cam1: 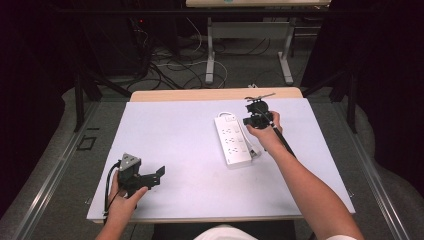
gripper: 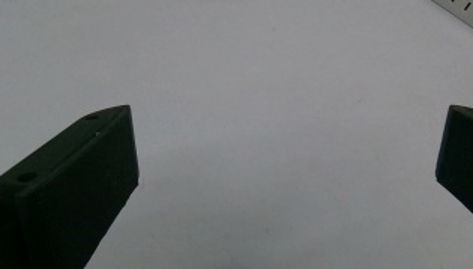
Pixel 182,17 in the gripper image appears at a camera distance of twenty-two centimetres.
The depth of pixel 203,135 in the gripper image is seventeen centimetres.
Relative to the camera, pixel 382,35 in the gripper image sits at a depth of twenty-three centimetres.
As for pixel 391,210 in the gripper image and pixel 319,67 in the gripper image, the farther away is pixel 319,67 in the gripper image.
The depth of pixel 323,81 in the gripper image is twenty centimetres.
